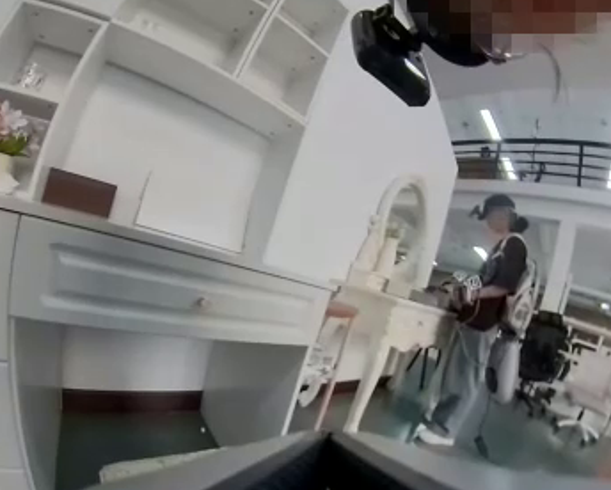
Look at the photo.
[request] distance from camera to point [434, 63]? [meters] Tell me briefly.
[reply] 4.65 meters, roughly.
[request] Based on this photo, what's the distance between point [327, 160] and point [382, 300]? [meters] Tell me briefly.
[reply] Straight line: 0.74 meters.
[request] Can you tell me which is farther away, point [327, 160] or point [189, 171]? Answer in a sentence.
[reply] It would be point [327, 160].
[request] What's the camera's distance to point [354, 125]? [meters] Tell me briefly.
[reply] Looks like 1.42 meters.
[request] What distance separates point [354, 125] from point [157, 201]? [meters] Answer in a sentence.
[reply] The distance is about 1.05 meters.
